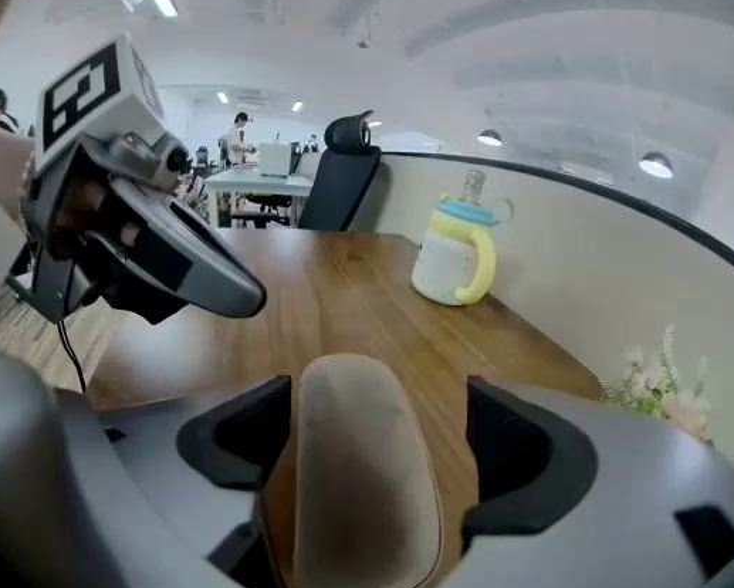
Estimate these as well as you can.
hey which is further back, the surface at 510,284 or the white mug at 456,253
Answer: It would be the surface at 510,284.
Looking from the camera, how much further away is the surface at 538,105 than the surface at 322,267?
Answer: Something like 6.7 ft.
How far into the scene is the surface at 422,154, counting from the camera?
Answer: Estimated at 1.9 ft.
Tell me the distance from the camera to the surface at 301,129.
Answer: 12.1 ft from the camera.
